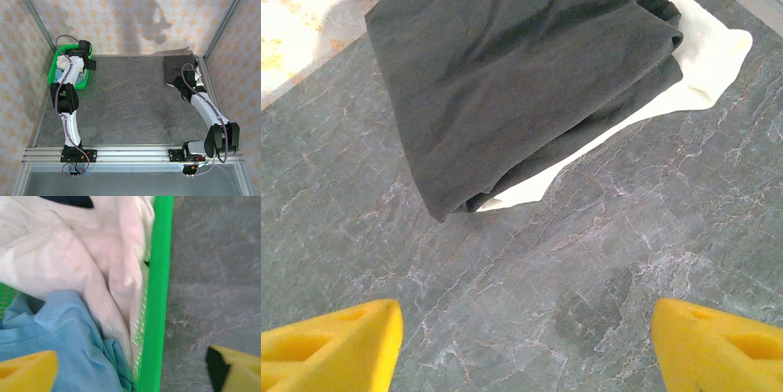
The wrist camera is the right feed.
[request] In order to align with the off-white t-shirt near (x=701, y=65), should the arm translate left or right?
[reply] right
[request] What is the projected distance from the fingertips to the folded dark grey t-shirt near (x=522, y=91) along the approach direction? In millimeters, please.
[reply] 175 mm
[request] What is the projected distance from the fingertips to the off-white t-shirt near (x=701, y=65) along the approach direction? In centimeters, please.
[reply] 18.3 cm
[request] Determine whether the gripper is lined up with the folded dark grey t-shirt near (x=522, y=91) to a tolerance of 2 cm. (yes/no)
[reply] no
